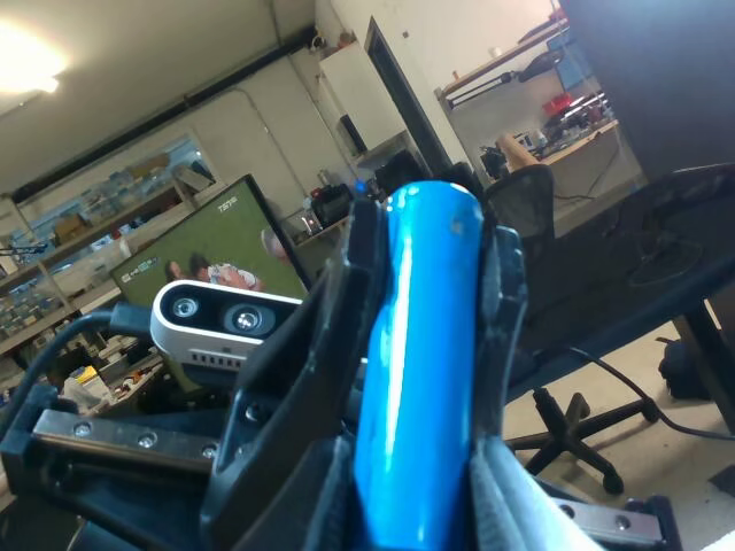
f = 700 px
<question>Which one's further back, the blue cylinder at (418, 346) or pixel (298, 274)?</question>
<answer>pixel (298, 274)</answer>
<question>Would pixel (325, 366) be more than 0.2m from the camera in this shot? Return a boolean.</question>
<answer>false</answer>
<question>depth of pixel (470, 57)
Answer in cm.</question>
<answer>approximately 407.6cm</answer>
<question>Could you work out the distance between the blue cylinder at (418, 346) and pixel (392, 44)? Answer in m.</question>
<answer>approximately 4.506m</answer>
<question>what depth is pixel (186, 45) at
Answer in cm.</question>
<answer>approximately 507.7cm</answer>
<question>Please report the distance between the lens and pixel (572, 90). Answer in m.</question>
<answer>approximately 3.866m</answer>
